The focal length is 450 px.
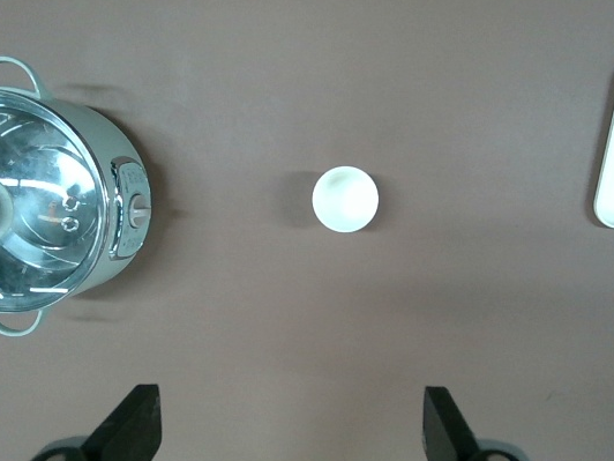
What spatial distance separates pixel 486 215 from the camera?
1.973ft

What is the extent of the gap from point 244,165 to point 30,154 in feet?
0.81

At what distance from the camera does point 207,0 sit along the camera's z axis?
22.86 inches

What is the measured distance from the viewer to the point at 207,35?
586mm

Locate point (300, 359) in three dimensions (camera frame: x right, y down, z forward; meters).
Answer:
(-0.009, 0.186, 0.640)

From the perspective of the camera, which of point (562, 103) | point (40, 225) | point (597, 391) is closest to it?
point (40, 225)

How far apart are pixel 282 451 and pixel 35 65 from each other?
0.64 m

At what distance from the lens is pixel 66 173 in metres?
0.52

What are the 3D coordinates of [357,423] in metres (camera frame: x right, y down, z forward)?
(0.074, 0.285, 0.649)

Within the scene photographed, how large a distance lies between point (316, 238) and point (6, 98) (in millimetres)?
387

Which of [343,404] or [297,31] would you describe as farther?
[343,404]

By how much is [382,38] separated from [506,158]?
0.743 feet

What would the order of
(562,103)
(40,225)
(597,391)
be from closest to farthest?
(40,225) → (562,103) → (597,391)

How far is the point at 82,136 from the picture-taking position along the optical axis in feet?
1.58

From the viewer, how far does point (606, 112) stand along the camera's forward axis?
577 mm

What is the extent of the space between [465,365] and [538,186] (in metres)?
0.27

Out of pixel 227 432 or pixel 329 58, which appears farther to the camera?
pixel 227 432

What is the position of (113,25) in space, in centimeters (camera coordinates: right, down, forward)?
(-25.0, -26.4, 59.0)

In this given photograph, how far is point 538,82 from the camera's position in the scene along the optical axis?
57.6 cm

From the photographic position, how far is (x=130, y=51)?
1.946 feet

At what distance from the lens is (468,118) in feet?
1.92

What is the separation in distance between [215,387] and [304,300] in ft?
0.61

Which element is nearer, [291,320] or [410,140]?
[410,140]
